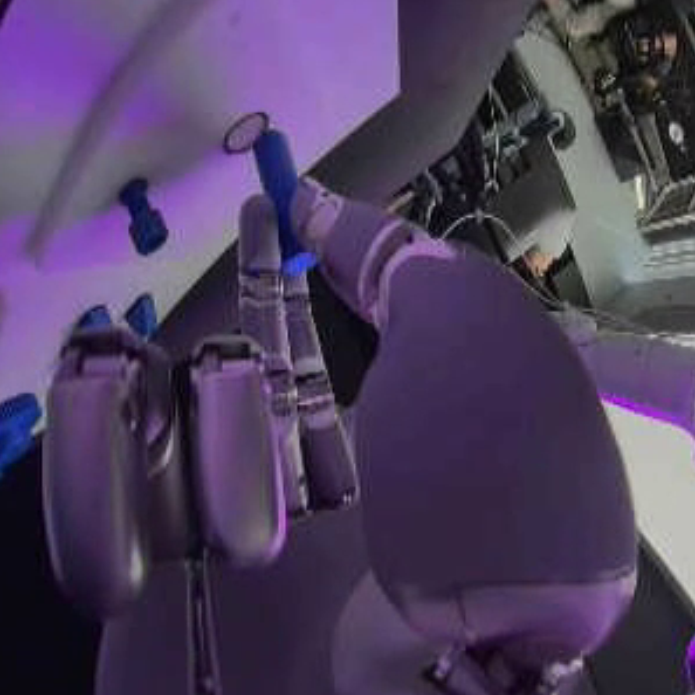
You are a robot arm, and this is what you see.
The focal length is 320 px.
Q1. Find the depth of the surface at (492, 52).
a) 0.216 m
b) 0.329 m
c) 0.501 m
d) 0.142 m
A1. a) 0.216 m

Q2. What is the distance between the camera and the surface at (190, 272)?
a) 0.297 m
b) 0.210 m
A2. b) 0.210 m

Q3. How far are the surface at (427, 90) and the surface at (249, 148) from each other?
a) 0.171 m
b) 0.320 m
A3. a) 0.171 m

